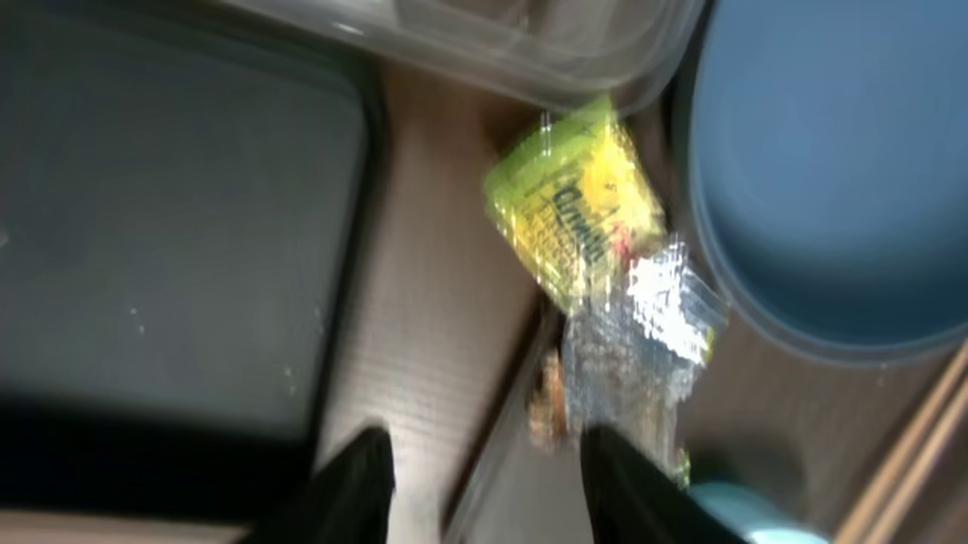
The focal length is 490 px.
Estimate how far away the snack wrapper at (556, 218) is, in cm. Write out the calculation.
Physical size ≈ 5.7 cm
Edges: (511, 245), (640, 169)
Size in pixels = √((640 − 511)² + (245 − 169)²) = 150 px
Distance = focal length × physical size / size in pixels = 490 × 5.7 / 150 = 18.6 cm
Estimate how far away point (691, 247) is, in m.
0.226
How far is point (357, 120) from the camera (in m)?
0.186
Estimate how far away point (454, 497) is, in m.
0.253
